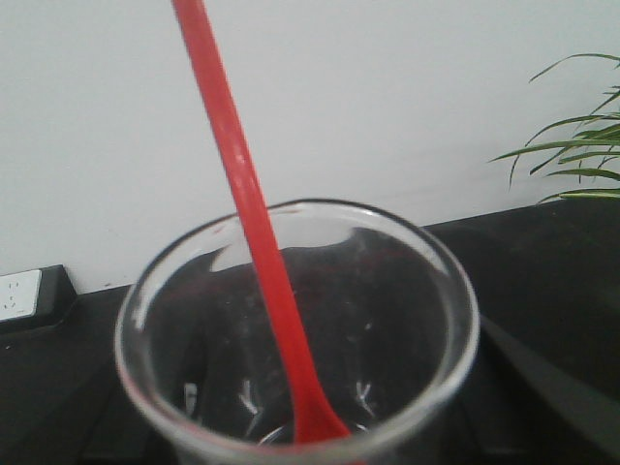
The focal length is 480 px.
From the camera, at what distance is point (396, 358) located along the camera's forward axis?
0.113 meters

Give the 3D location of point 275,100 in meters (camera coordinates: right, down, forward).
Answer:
(-0.053, -0.187, 0.770)

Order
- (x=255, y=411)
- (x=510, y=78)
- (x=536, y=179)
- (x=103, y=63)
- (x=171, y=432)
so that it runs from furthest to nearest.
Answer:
1. (x=536, y=179)
2. (x=510, y=78)
3. (x=103, y=63)
4. (x=255, y=411)
5. (x=171, y=432)

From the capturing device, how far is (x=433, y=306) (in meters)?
0.104

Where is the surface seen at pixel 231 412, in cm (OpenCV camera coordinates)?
(-1.8, 4.6, 11.3)

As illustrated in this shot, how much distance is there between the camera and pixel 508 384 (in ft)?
0.282

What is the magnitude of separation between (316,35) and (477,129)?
0.322 m

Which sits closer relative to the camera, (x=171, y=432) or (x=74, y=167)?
(x=171, y=432)

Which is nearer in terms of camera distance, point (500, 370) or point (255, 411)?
point (500, 370)

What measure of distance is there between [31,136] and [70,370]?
36.4 centimetres

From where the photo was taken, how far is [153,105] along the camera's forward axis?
29.62 inches

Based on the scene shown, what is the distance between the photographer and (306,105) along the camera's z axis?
2.559 feet

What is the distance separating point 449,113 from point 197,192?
1.473 ft

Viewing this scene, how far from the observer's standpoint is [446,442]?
8.4 cm

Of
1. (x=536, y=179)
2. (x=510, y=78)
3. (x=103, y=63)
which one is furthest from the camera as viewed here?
(x=536, y=179)

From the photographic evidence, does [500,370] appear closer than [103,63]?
Yes

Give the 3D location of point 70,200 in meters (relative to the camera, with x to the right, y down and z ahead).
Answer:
(-0.399, -0.028, 0.809)

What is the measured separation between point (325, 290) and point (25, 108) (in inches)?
30.47

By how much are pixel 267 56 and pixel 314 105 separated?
10.5 cm

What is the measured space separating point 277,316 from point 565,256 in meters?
0.763

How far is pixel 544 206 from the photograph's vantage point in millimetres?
893

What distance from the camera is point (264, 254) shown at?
0.094 metres

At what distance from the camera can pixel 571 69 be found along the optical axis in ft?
2.643
